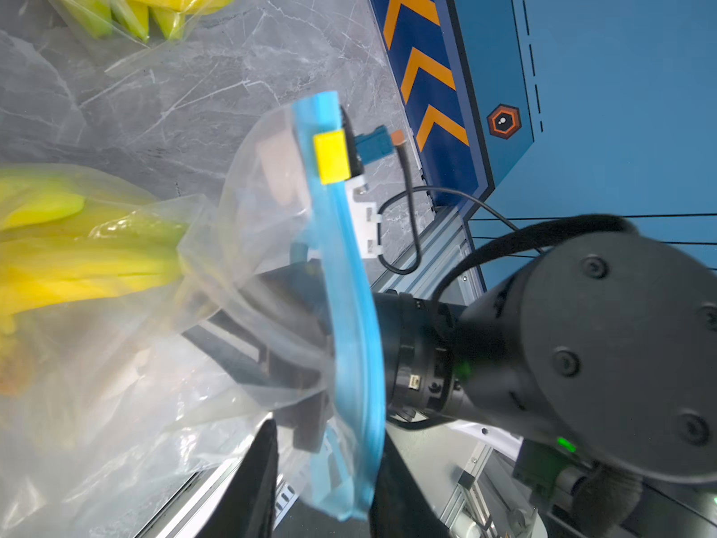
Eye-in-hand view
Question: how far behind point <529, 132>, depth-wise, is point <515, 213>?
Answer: 8.4 centimeters

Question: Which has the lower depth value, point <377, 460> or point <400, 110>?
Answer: Point <377, 460>

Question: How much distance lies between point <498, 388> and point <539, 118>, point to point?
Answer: 43.1 centimeters

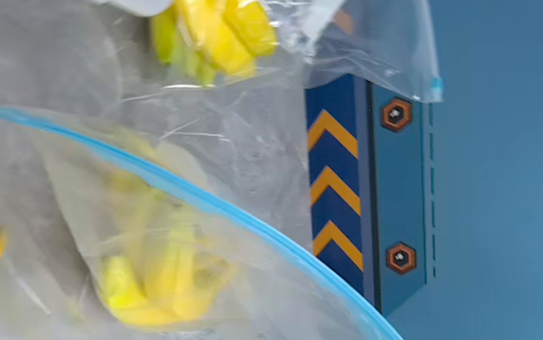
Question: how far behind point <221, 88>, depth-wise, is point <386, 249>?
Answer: 21.4 centimeters

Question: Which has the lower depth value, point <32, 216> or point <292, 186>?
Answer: Point <32, 216>

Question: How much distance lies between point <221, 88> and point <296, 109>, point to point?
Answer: 17.7 centimeters

